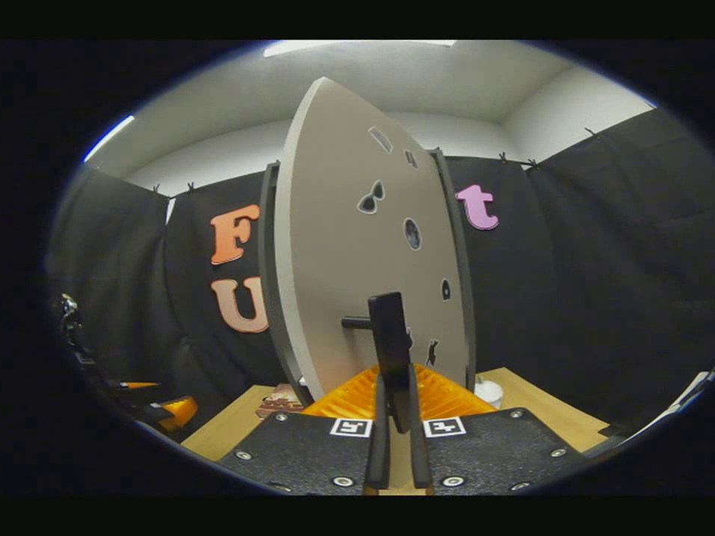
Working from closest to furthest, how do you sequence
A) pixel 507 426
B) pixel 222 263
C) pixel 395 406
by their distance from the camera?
pixel 507 426
pixel 395 406
pixel 222 263

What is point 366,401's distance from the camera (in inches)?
3.60

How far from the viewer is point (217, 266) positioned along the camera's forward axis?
77.0 cm

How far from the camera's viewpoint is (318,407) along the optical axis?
86 mm

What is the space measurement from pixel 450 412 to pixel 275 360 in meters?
0.912

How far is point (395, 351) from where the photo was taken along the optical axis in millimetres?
125

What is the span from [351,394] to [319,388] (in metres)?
0.026

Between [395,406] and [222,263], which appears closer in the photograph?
[395,406]

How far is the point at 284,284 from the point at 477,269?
912 mm

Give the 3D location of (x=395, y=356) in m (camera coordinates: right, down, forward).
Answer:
(0.021, 0.059, 0.123)

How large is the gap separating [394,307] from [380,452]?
0.313 ft

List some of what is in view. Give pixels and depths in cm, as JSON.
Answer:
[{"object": "black door handle", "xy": [389, 331], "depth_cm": 12.4}]

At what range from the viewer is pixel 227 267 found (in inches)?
30.56

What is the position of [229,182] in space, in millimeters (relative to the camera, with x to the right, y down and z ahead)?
(-625, -465, 824)

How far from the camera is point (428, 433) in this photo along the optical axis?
0.179ft

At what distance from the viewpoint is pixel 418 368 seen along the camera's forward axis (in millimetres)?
129

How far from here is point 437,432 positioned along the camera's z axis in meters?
0.054
